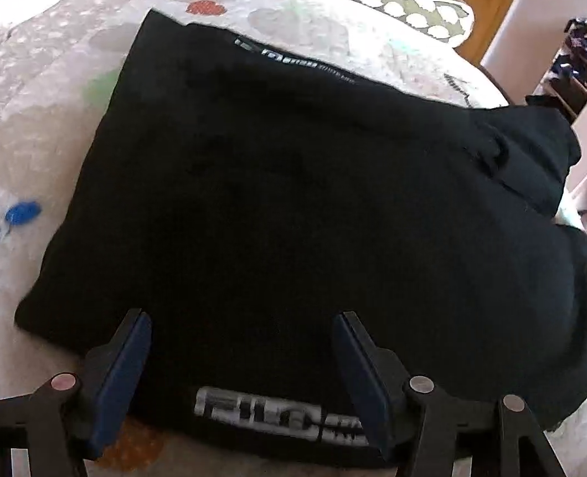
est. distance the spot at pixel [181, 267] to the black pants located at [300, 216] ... 5.8 cm
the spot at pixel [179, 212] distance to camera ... 13.7 cm
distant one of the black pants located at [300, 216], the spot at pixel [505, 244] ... the spot at pixel [505, 244]
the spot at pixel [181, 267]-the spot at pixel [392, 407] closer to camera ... the spot at pixel [392, 407]
